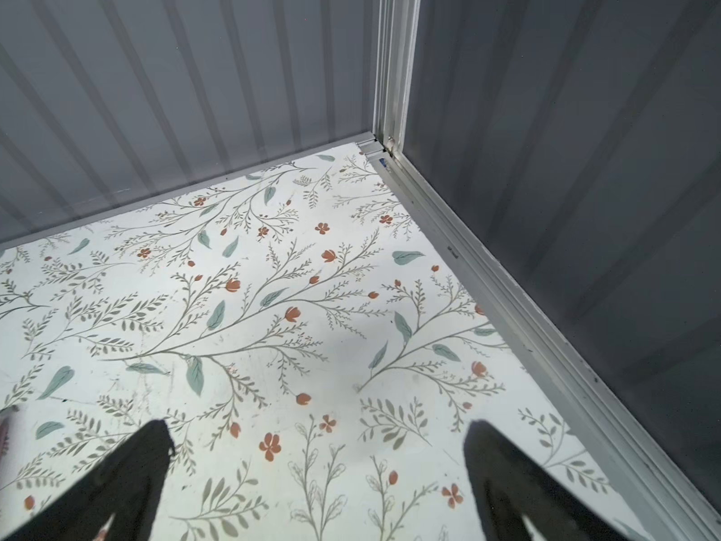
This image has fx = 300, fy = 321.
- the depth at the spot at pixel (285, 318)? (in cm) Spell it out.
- Twenty-eight centimetres
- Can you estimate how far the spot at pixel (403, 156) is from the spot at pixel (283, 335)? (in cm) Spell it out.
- Thirty-two centimetres
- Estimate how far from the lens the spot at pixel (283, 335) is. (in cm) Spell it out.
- Twenty-eight centimetres
